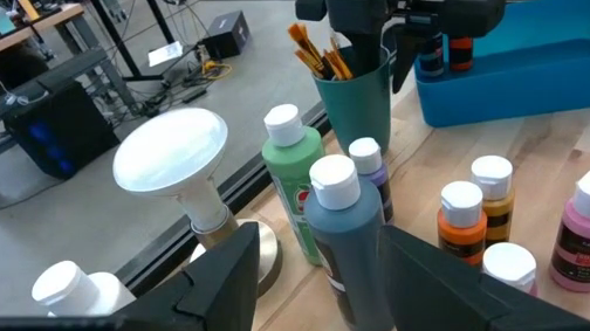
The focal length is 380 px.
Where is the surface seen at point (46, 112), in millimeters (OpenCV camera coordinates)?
(-1469, -311, 2184)

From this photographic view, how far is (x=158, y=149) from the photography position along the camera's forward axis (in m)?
0.286

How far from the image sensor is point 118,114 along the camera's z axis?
2.803m

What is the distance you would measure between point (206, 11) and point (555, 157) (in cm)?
457.0

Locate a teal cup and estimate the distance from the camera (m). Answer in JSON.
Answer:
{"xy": [355, 90], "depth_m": 0.391}

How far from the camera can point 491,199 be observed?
0.280 meters

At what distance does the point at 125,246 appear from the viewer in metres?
1.773

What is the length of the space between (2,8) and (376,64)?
9.202 feet

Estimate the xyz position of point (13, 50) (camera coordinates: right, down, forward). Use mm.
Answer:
(-1852, -754, 2428)

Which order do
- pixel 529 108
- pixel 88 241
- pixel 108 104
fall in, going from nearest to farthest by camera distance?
pixel 529 108, pixel 88 241, pixel 108 104

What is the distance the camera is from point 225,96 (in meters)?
2.697

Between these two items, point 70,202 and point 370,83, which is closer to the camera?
point 370,83

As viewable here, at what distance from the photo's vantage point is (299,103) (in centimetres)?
235.0

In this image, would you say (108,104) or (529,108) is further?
(108,104)

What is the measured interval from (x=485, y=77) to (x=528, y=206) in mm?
152

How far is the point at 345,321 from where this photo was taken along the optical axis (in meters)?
0.304

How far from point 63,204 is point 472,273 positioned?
2569 millimetres

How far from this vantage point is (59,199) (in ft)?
7.394
